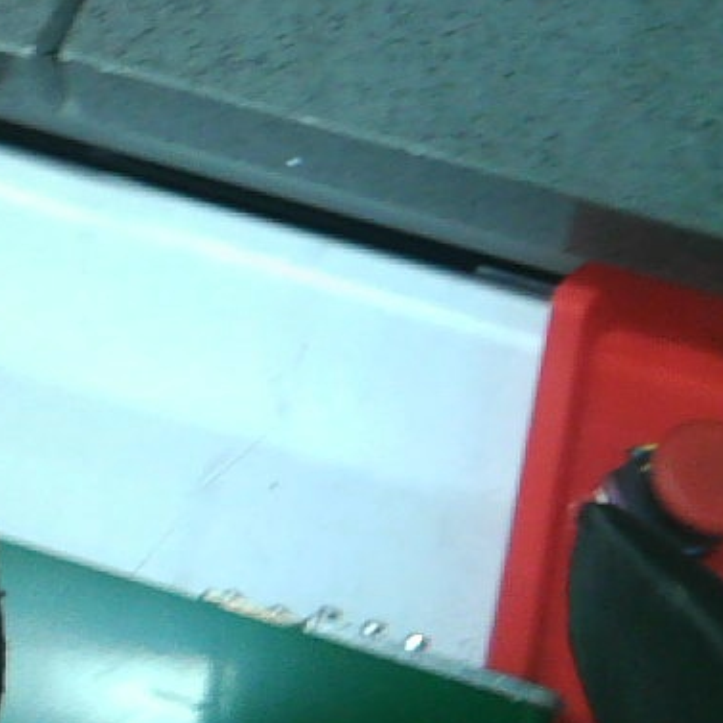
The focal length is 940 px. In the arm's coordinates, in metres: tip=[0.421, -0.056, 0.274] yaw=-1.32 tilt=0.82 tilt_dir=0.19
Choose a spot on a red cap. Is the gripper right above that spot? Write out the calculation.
Red cap: at (714, 480)
Spot straight below the gripper: (256, 710)
Offset right in the image ≈ 0.143 m
Offset up in the image ≈ 0.065 m
Image right, in the arm's axes = (cos(yaw), sin(yaw)) = (cos(-1.32), sin(-1.32)) = (0.248, -0.969)
Image up, in the arm's axes = (-sin(yaw), cos(yaw)) = (0.969, 0.248)
Move = offset right × image right + offset up × image up = 0.143 × (0.248, -0.969) + 0.065 × (0.969, 0.248) = (0.098, -0.122) m
New position = tip + move = (0.421, -0.056) + (0.098, -0.122) = (0.519, -0.178) m
Length of the move = √(0.098² + (-0.122)²) = 0.156 m
Lined up (within 0.02 m)? 0.156 ≥ 0.02, so no
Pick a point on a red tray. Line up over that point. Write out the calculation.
Red tray: at (647, 355)
Spot straight below the gripper: (256, 710)
Offset right in the image ≈ 0.164 m
Offset up in the image ≈ 0.140 m
Image right, in the arm's axes = (cos(yaw), sin(yaw)) = (cos(-1.32), sin(-1.32)) = (0.248, -0.969)
Image up, in the arm's axes = (-sin(yaw), cos(yaw)) = (0.969, 0.248)
Move = offset right × image right + offset up × image up = 0.164 × (0.248, -0.969) + 0.140 × (0.969, 0.248) = (0.176, -0.124) m
New position = tip + move = (0.421, -0.056) + (0.176, -0.124) = (0.597, -0.180) m
Length of the move = √(0.176² + (-0.124)²) = 0.215 m
Lined up before moving (within 0.02 m)? 0.215 ≥ 0.02, so no
